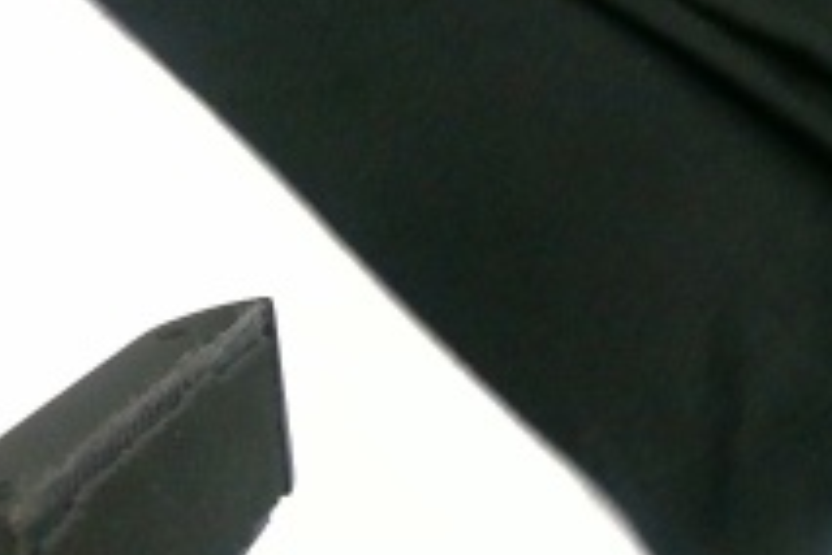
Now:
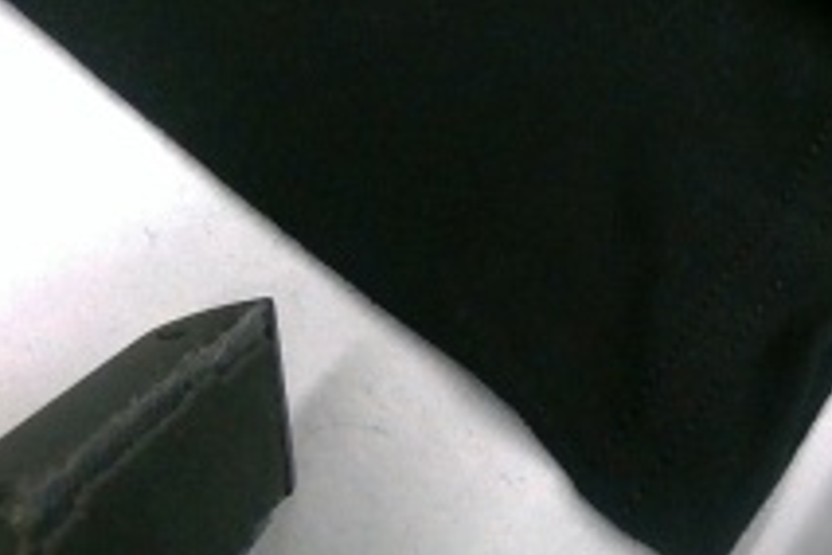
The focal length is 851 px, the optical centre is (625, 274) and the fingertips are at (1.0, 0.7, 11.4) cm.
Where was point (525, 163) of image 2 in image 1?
[643, 324]
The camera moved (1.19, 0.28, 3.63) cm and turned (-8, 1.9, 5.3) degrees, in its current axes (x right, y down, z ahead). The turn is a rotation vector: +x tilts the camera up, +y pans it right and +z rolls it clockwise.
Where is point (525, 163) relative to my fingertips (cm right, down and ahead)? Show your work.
Same point in image 1: (643, 324)
Lens distortion: small
Without the rotation = (643, 324) rotated by (8, -1.9, -5.3) degrees = (614, 205)
Shift in x = 614 - 525 = 89 px
Pixels from centre = 614 - 625 = -11 px
Depth = (focal length × move right - pixels from centre × move ahead) / shift = (851 × 1.19 - (-11) × 3.63) / 89 = (1012.69 - (-39.93)) / 89 = 1052.62 / 89 = 11.8 cm
Right of the camera = (x - centre x) × depth / focal length = (525 - 625) × 11.8 / 851 = -1.4 cm
Down from the camera = (y - centre y) × depth / focal length = (163 - 274) × 11.8 / 851 = -1.5 cm
From the fingertips = (right, down, depth) - fingertips = (-1.4, -1.5, 11.8) - (1.0, 0.7, 11.4) = (-2.4, -2.2, 0.4) cm
Between the fingers? no
